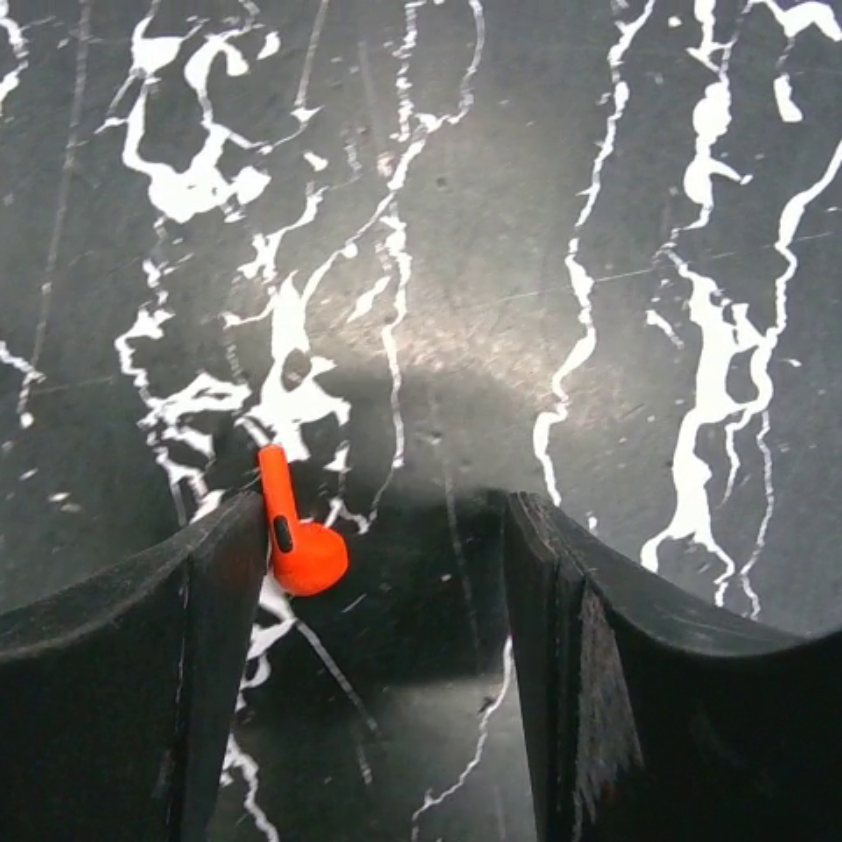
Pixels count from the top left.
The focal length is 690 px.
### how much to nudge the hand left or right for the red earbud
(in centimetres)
left: 1.6cm

